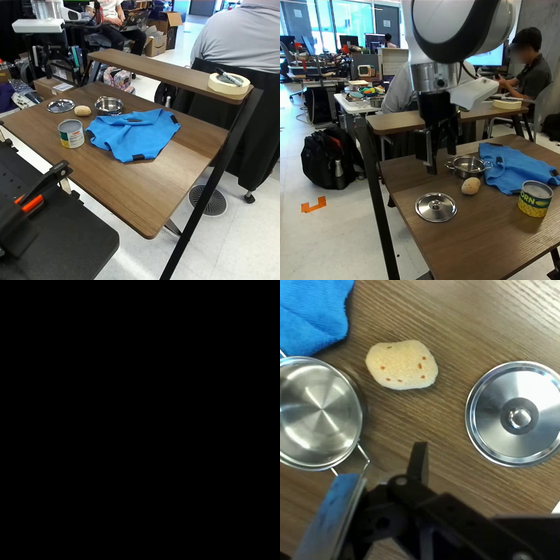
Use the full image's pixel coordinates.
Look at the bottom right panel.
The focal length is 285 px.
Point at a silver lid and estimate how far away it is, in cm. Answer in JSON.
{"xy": [495, 435], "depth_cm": 27.1}
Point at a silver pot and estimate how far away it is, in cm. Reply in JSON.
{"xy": [303, 424], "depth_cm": 26.7}
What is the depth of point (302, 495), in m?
0.300
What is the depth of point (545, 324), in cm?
25.2
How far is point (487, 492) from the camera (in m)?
0.284
